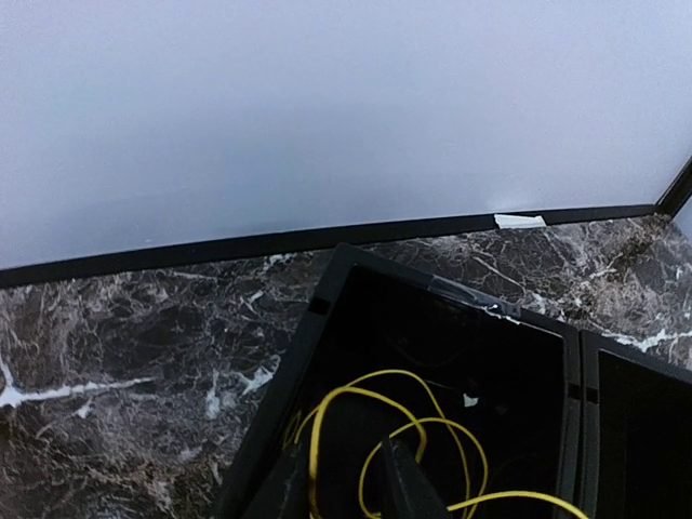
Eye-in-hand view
Query: how much left or right till im lined up with the black tray seen at column 378, row 314
Give it in cm. Leave out the unit. Count right as positive.
Result: +1.6
Query: Please report the distance between the lens and the black tray seen at column 378, row 314. Give it in cm. Leave out the unit.
Result: 16.7
